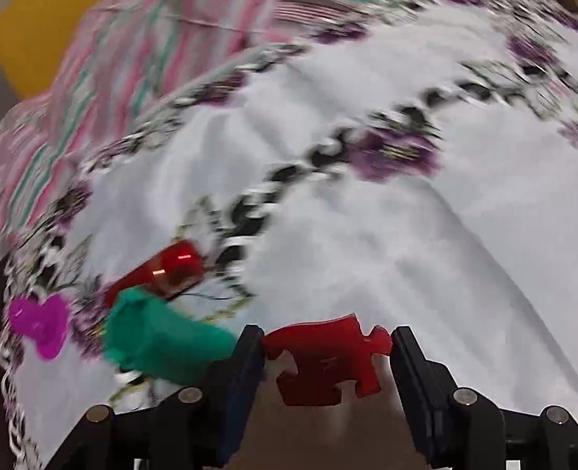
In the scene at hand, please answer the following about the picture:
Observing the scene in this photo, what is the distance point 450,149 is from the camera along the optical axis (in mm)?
184

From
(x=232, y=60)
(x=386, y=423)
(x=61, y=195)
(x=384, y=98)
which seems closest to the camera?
(x=386, y=423)

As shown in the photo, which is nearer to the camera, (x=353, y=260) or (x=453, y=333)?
(x=453, y=333)

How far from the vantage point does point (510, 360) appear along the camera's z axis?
0.114m

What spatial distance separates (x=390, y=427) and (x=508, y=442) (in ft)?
0.237

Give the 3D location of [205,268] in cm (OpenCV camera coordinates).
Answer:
(-5.1, 2.0, 19.2)

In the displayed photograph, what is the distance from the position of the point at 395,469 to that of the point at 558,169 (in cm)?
20.0

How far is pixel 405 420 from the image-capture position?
120 mm

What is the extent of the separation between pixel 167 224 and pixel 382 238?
15.0cm

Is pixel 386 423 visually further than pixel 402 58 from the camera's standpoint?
No

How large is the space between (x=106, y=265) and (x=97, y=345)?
63 millimetres

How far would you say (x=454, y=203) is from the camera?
0.540 ft

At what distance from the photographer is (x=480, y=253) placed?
145 millimetres

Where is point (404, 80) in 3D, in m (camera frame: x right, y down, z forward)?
(0.090, -0.127, 0.230)

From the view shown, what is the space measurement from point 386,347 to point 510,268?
8.3 centimetres

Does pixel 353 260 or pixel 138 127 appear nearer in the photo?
pixel 353 260

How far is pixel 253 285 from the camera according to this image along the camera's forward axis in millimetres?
179

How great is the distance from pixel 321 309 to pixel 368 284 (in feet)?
0.088

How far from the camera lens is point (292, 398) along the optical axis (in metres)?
0.118

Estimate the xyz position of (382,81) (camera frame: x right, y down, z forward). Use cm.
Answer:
(7.3, -12.6, 23.5)

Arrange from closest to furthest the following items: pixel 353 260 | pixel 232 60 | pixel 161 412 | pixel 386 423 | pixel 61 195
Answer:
pixel 161 412, pixel 386 423, pixel 353 260, pixel 61 195, pixel 232 60

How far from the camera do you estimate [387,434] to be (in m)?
0.119

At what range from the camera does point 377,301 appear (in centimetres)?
15.2
